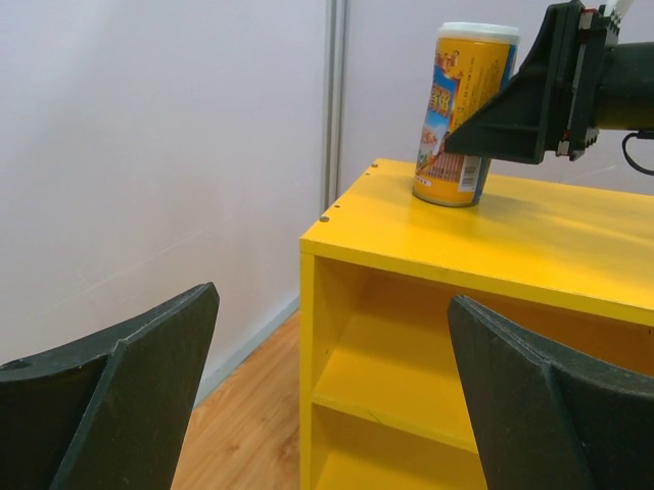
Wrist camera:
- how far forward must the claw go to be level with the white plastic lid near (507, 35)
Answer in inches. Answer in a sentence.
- The approach depth from the fingertips to the white plastic lid near (507, 35) is about 9.2 in.
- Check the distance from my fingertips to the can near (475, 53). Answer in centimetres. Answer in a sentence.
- Measured at the fingertips, my distance to the can near (475, 53) is 24.7 cm.
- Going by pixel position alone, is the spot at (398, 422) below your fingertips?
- Yes.
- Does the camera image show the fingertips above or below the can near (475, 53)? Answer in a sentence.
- The fingertips appear below the can near (475, 53) in the camera image.
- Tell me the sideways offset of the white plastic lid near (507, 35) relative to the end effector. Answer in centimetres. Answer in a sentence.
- The sideways correction needed to align the end effector with the white plastic lid near (507, 35) is 12.6 cm right.
